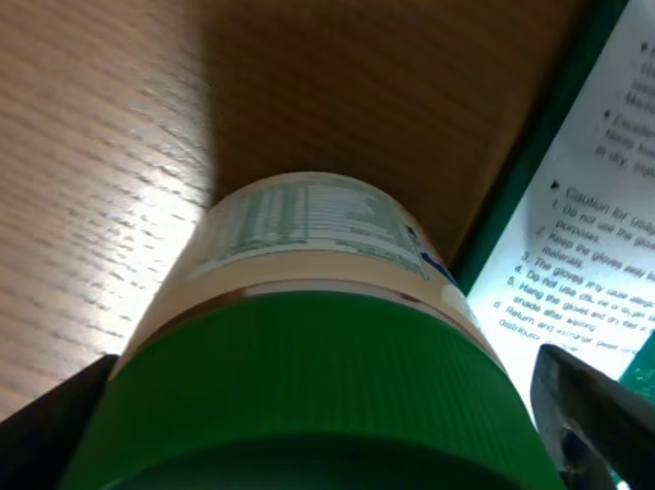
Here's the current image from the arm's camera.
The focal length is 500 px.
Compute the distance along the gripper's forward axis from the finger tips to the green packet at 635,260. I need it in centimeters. 2.8
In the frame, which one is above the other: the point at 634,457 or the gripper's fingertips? the gripper's fingertips
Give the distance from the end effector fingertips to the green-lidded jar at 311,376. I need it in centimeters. 4.8
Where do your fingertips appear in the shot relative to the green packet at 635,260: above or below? below
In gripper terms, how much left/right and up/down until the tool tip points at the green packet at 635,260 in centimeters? 7.3 to the right; 1.4 up
